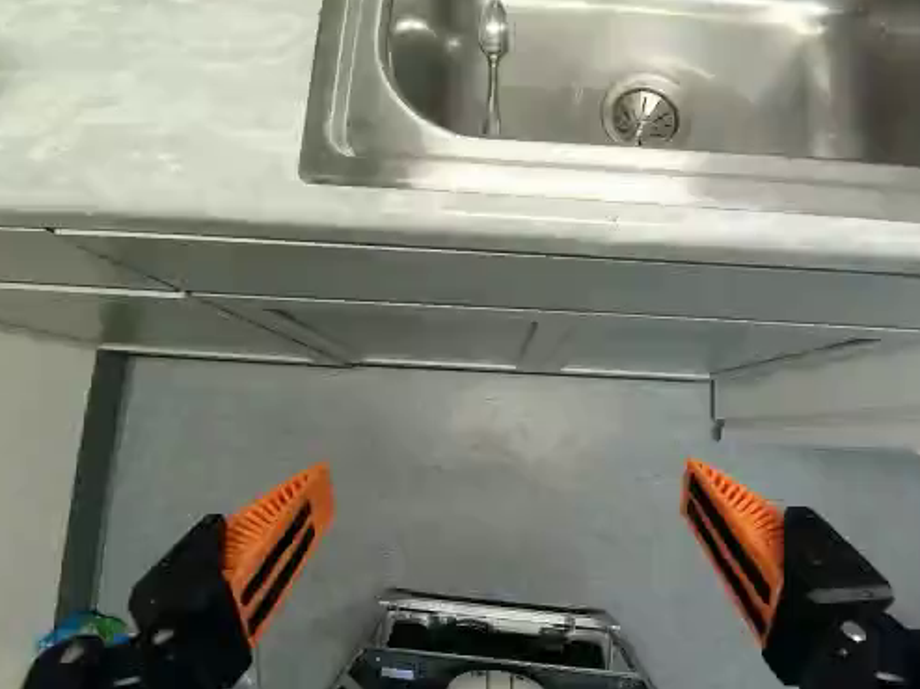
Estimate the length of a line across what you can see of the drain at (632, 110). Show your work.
Physical size ≈ 9.8 cm
Edges: (602, 110), (678, 110)
Size in the image = 678 - 602 = 76 px
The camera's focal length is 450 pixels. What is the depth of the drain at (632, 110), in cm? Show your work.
Depth = focal length · physical size / size in the image = 450 · 9.8 / 76 = 58.0 cm
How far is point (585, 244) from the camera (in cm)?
32.7
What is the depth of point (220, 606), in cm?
11.3
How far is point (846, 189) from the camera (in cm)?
31.8
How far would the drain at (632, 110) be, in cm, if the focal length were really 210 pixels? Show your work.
Depth = focal length · physical size / size in the image = 210 · 9.8 / 76 = 27.1 cm
